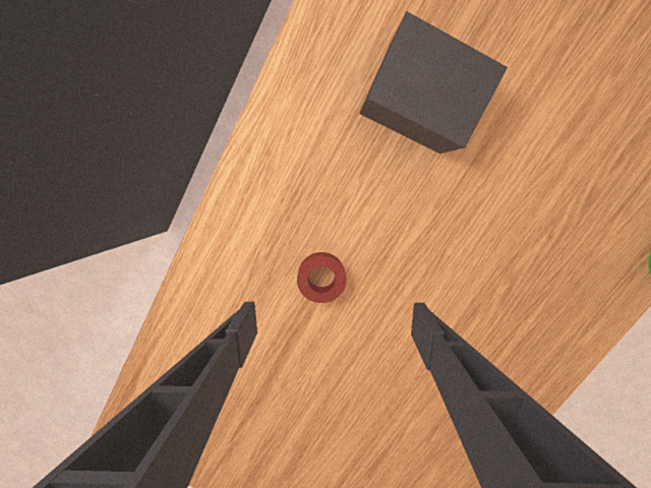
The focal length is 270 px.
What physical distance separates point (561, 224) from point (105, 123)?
32.32 inches

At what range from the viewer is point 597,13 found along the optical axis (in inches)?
10.60

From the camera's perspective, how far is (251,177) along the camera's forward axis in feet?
0.979

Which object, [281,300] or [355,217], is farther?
[281,300]

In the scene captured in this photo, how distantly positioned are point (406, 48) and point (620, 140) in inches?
10.83

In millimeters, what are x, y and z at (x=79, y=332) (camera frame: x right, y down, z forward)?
(-1115, 404, 1215)

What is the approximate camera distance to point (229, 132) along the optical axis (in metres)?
1.037

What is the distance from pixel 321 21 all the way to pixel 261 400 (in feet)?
1.484

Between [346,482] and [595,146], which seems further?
[346,482]

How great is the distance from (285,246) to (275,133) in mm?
125

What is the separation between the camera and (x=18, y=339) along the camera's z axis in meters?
1.215

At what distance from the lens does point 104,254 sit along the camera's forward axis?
1.135 meters

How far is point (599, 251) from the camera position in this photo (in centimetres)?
32.6

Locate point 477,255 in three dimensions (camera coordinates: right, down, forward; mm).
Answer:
(184, 14, 324)

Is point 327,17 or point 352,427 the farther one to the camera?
point 352,427

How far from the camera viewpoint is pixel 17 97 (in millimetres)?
401

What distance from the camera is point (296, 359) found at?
0.351 meters
